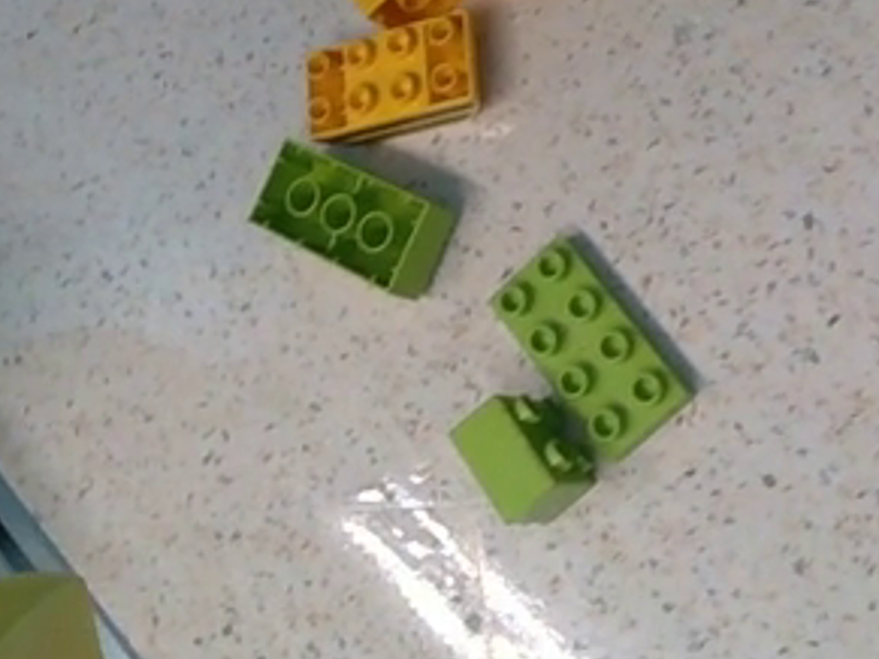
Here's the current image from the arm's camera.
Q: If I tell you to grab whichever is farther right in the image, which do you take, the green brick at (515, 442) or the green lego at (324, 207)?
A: the green brick
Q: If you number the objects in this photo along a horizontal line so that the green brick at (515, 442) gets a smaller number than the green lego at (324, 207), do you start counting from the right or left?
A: right
